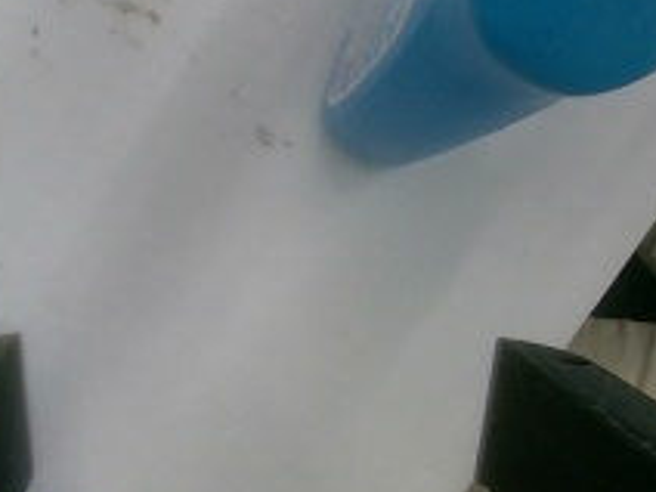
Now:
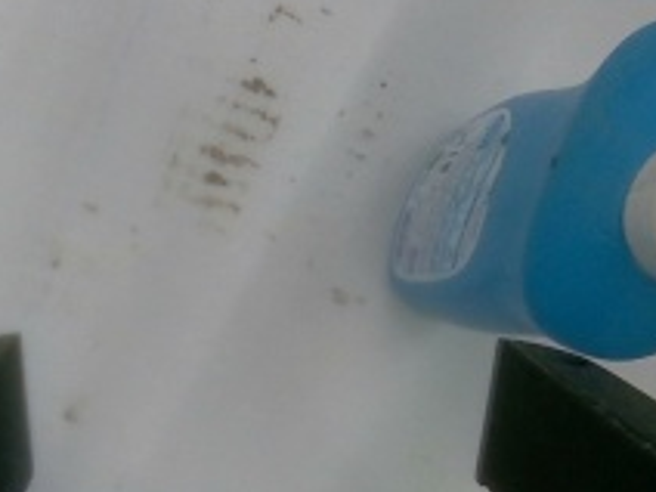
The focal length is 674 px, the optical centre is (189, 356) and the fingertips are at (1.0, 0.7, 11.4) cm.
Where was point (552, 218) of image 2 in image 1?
out of view
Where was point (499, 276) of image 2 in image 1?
[444, 18]
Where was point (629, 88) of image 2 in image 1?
out of view
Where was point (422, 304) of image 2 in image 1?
[355, 140]
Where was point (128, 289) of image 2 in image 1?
[24, 103]
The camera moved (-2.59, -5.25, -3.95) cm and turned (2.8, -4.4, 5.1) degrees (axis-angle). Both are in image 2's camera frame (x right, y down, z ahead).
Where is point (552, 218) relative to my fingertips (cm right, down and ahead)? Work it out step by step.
In image 1: out of view, so can't triangulate
Depth by eye ≈ 15.7 cm
Right of the camera = (x - centre x) * depth / focal length = (552 - 189) * 15.7 / 674 = 8.5 cm
Down from the camera = (y - centre y) * depth / focal length = (218 - 356) * 15.7 / 674 = -3.2 cm
From the fingertips = (right, down, depth) - fingertips = (8.5, -3.2, 15.7) - (1.0, 0.7, 11.4) = (7.5, -3.9, 4.3) cm
Between the fingers? no
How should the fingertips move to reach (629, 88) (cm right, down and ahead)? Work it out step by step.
In image 1: out of view, so can't triangulate
Depth by eye ≈ 14.9 cm
Right of the camera = (x - centre x) * depth / focal length = (629 - 189) * 14.9 / 674 = 9.7 cm
Down from the camera = (y - centre y) * depth / focal length = (88 - 356) * 14.9 / 674 = -5.9 cm
From the fingertips = (right, down, depth) - fingertips = (9.7, -5.9, 14.9) - (1.0, 0.7, 11.4) = (8.7, -6.6, 3.5) cm
Between the fingers? no
